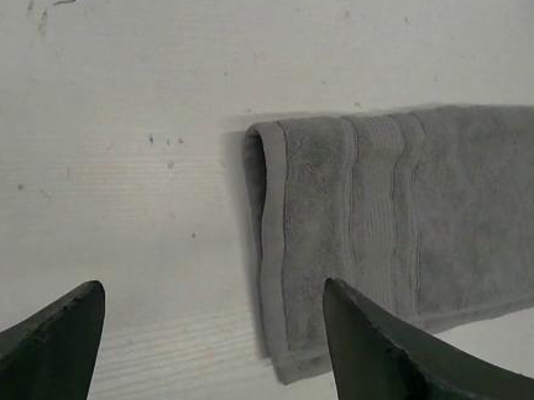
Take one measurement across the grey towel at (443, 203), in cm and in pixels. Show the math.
True size ≈ 17.6 cm
Edges: (434, 108), (456, 323)
Apparent size = √((456 - 434)² + (323 - 108)²) = 216 px
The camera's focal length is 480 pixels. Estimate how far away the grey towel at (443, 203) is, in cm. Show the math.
Distance = focal length × true size / apparent size = 480 × 17.6 / 216 = 39.1 cm
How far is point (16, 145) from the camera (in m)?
0.256
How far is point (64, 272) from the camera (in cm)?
26.4
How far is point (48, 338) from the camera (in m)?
0.101
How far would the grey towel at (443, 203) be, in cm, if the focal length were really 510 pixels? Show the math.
Distance = focal length × true size / apparent size = 510 × 17.6 / 216 = 41.6 cm
